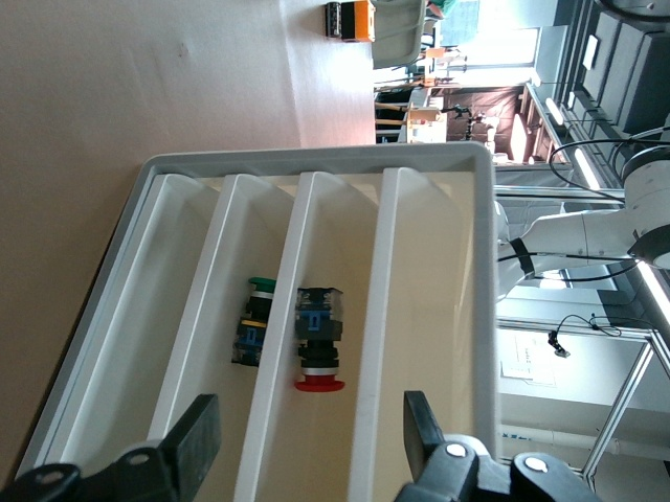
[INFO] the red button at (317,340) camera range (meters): 0.30
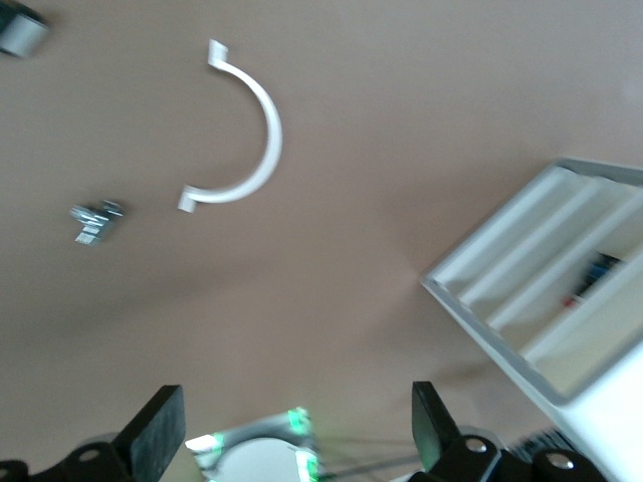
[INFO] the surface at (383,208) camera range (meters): 0.55
